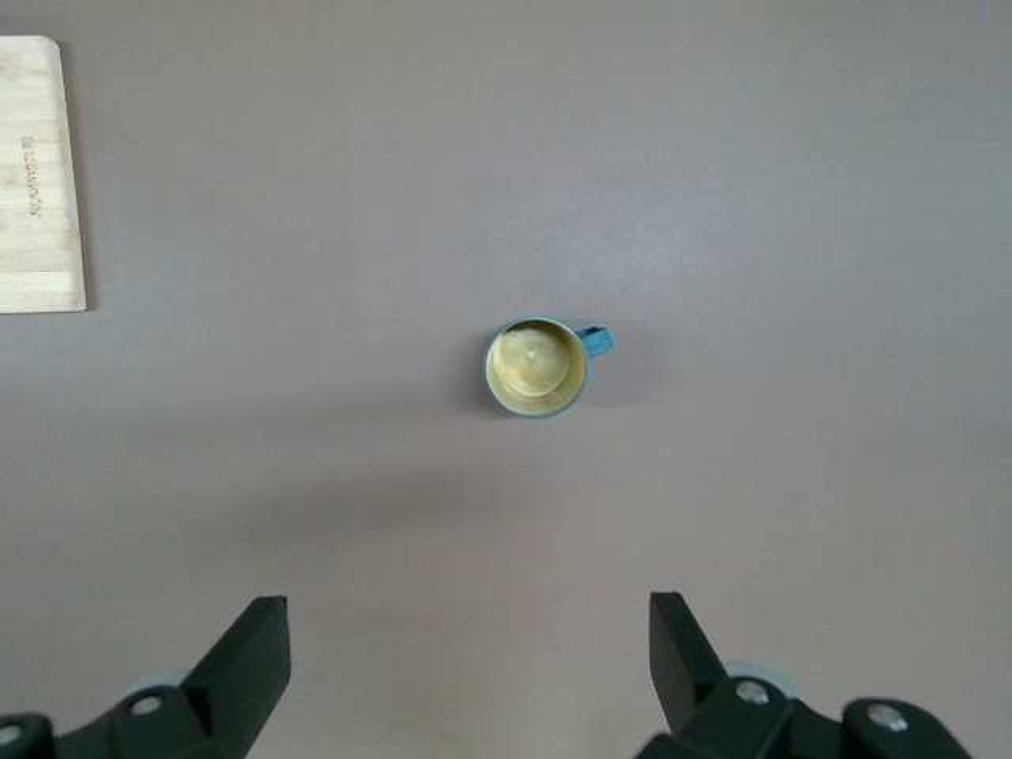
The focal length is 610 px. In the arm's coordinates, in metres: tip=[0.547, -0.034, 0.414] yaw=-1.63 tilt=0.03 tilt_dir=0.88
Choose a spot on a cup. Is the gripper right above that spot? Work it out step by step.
Cup: pixel (539, 356)
Where the gripper would land: (504, 405)
Gap right in the picture ≈ 0.034 m
Gap up in the picture ≈ 0.042 m
Picture right, in the arm's axes = (cos(yaw), sin(yaw)) = (cos(-1.63), sin(-1.63)) = (-0.059, -0.998)
Picture up, in the arm's axes = (-sin(yaw), cos(yaw)) = (0.998, -0.059)
Move = gap right × picture right + gap up × picture up = 0.034 × (-0.059, -0.998) + 0.042 × (0.998, -0.059) = (0.040, -0.036) m
Target = tip + move = (0.547, -0.034) + (0.040, -0.036) = (0.587, -0.070) m
Length of the move = √(0.040² + (-0.036)²) = 0.054 m
Lined up (within 0.02 m)? 0.054 ≥ 0.02, so no
